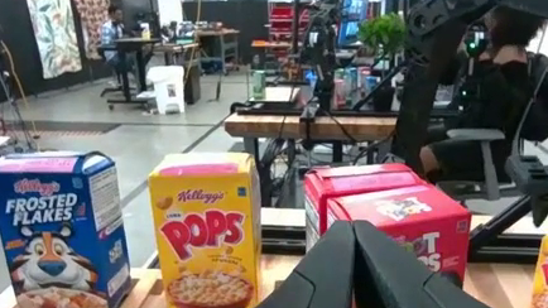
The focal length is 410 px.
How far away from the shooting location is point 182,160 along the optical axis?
1.027 feet

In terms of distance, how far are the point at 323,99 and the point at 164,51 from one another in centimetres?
419.0

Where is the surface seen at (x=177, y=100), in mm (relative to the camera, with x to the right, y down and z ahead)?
(-1203, -675, 5357)

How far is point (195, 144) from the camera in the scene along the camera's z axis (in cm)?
408.0

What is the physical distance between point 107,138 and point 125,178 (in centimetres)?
121.1

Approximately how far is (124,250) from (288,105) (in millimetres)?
1644

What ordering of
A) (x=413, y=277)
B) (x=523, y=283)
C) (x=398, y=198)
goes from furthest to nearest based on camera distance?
(x=523, y=283) > (x=398, y=198) > (x=413, y=277)

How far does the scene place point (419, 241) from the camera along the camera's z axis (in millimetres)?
212

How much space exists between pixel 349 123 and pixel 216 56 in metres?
4.40

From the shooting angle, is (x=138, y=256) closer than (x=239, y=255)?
No

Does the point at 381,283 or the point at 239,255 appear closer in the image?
the point at 381,283

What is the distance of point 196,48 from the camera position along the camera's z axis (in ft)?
18.23

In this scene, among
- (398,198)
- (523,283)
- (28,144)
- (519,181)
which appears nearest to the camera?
(398,198)

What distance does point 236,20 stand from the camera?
550.4 centimetres

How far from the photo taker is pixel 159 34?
5525mm

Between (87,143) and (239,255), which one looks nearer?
(239,255)

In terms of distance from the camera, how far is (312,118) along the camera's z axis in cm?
175.0

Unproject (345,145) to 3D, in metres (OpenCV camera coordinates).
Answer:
(0.331, -0.037, 1.863)

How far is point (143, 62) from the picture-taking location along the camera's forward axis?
18.571ft

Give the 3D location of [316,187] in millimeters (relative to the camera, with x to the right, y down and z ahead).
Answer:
(28, 22, 263)

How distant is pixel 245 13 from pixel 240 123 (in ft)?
13.27

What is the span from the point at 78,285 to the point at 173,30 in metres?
5.64

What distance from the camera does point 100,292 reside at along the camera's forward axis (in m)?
0.33
